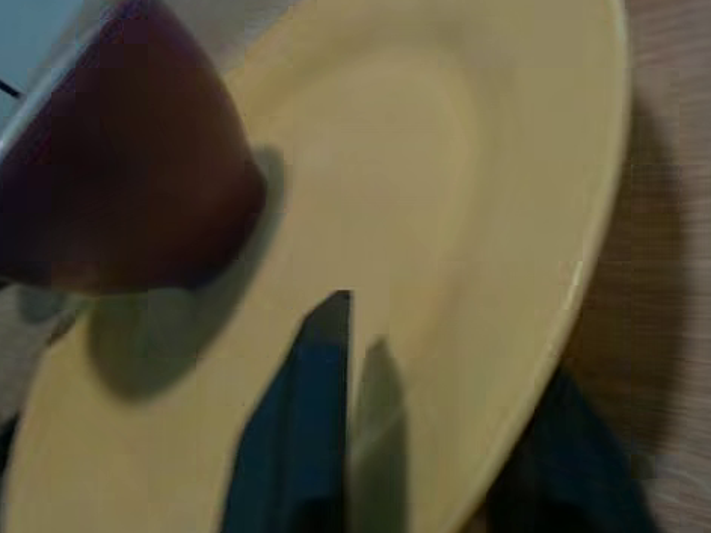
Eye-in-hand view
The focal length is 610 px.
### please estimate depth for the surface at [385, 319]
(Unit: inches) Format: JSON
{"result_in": 4.8}

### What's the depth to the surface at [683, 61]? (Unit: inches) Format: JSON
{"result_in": 4.9}

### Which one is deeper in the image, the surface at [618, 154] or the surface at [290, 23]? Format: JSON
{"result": "surface at [290, 23]"}

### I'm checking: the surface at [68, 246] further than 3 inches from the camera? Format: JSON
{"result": true}

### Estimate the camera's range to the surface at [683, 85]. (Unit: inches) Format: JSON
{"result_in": 4.8}

